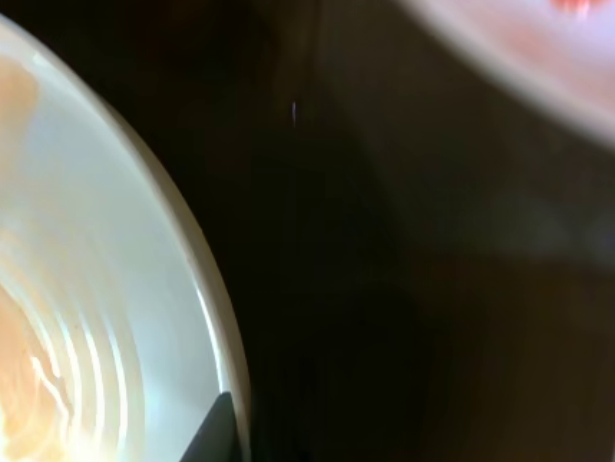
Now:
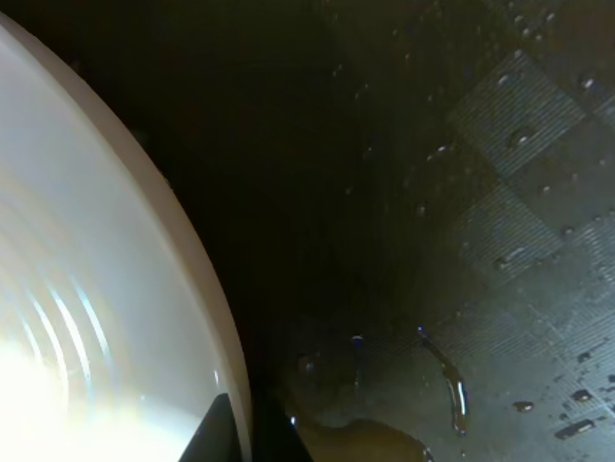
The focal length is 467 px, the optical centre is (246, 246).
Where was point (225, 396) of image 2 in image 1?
on the gripper
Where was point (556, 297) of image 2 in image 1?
out of view
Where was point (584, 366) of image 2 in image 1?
out of view
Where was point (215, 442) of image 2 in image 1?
on the gripper
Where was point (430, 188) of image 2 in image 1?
moved
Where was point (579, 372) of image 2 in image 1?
out of view
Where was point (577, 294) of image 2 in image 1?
out of view
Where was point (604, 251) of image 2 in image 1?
out of view
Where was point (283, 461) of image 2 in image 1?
on the gripper
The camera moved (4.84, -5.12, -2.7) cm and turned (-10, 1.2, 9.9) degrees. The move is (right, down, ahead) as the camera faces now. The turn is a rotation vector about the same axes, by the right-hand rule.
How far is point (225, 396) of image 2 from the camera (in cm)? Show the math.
In image 1: it moves with the camera, so can't triangulate
Depth ≈ 8.9 cm
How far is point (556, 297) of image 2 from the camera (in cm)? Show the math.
In image 1: out of view, so can't triangulate
Depth ≈ 7.0 cm
